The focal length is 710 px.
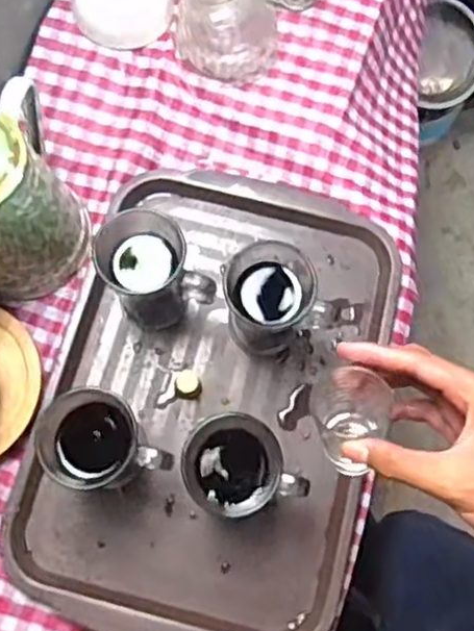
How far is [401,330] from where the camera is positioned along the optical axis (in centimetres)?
72.8

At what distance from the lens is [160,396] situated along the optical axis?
0.712 metres

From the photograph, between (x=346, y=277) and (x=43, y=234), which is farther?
(x=346, y=277)

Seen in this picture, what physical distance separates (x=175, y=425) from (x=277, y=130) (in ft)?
1.058

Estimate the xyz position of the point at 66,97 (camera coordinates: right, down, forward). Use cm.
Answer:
(-18.7, -24.1, 77.0)

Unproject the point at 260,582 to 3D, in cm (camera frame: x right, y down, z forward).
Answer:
(2.3, 23.9, 67.6)

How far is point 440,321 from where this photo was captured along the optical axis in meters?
1.523

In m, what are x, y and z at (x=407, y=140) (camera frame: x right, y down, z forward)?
(0.202, -0.208, 0.820)

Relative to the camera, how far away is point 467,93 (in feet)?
4.599

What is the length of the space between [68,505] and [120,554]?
65 millimetres

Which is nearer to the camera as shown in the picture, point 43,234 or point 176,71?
point 43,234

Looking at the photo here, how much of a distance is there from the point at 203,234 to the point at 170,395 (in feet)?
0.559

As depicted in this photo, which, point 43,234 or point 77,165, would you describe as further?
point 77,165

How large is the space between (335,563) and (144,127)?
479 mm

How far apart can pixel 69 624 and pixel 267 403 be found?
0.261 meters

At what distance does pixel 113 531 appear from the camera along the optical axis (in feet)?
2.243

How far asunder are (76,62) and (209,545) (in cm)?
51.8

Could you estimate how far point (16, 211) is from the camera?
58.6cm

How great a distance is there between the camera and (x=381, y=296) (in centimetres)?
73.1

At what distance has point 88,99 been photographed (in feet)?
2.523

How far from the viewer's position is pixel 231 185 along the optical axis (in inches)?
29.23
